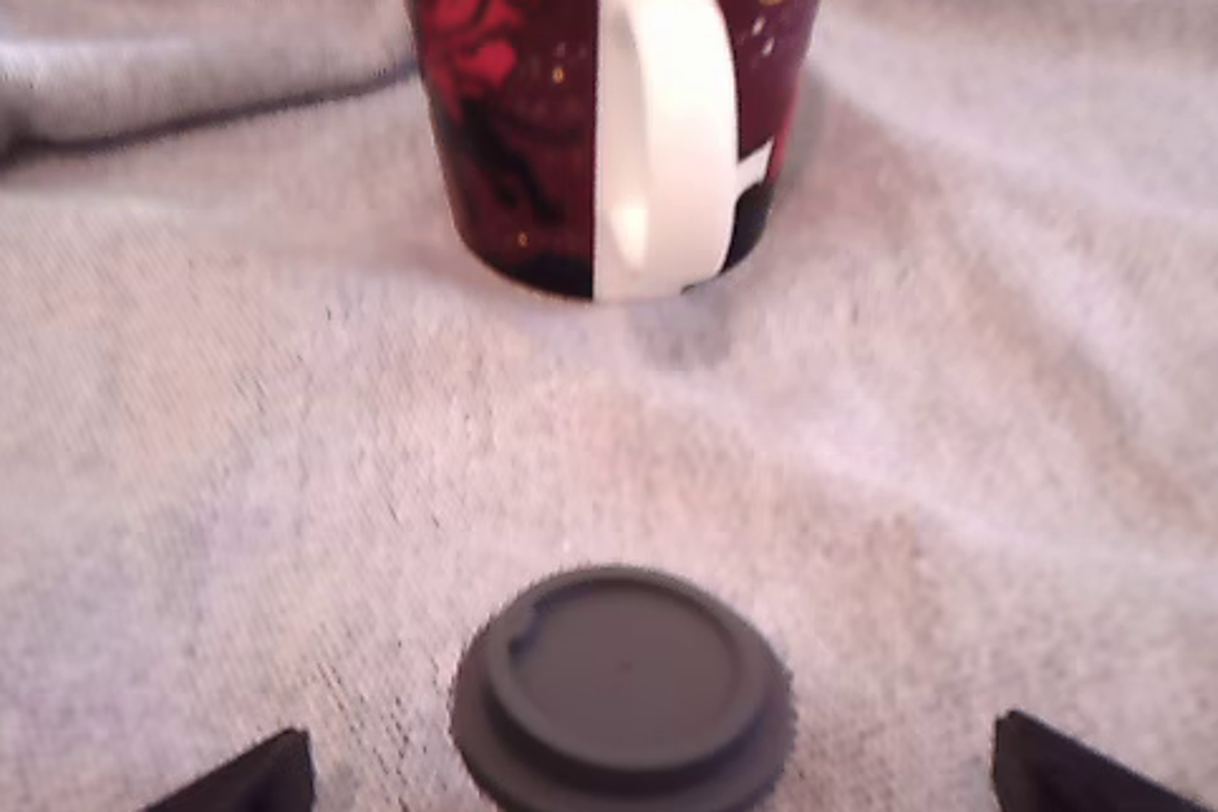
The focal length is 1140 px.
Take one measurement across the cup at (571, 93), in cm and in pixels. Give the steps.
Actual size ~ 7.0 cm
Opposite edges: (427, 93), (795, 93)
Size in pixels = 795 - 427 = 368 px
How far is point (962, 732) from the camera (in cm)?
17.2
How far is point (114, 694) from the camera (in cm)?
17.6
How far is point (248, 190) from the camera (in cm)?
25.9
